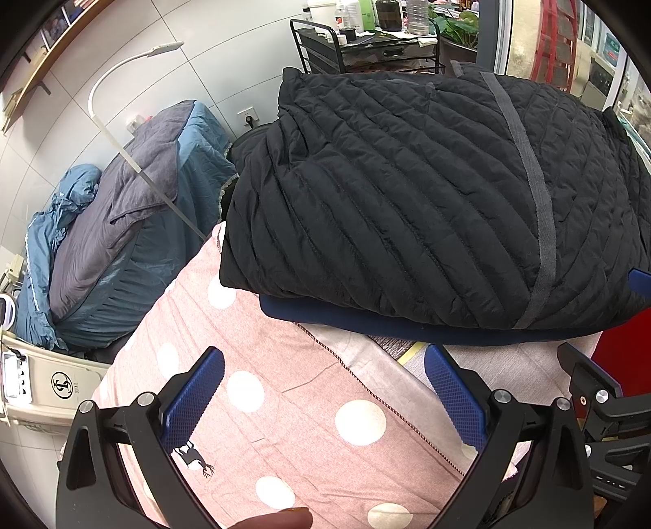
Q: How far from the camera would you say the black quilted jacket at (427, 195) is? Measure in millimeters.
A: roughly 154 mm
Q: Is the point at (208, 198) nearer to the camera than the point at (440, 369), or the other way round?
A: the point at (440, 369)
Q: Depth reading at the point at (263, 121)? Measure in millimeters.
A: roughly 1172 mm
